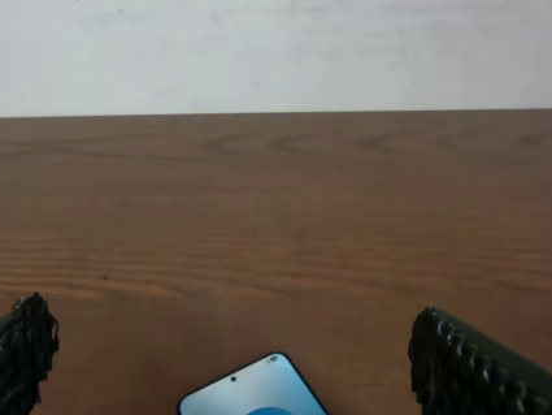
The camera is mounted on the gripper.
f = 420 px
Which direction, left or right, aligns the end effector with the phone?
Answer: right
Along the line the hand is pointing, how far ahead of the fingertips does the phone lie?
Answer: 10 centimeters
